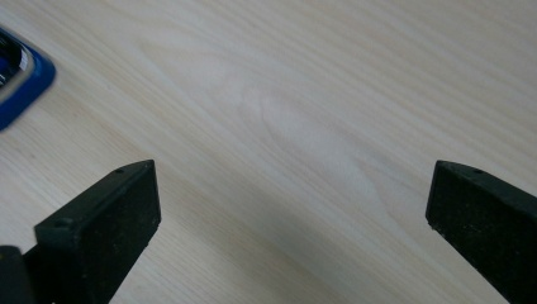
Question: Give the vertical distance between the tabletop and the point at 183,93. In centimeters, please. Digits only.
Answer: 0.0

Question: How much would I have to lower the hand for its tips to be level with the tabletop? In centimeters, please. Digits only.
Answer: 5.1

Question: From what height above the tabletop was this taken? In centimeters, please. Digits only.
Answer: 16.1

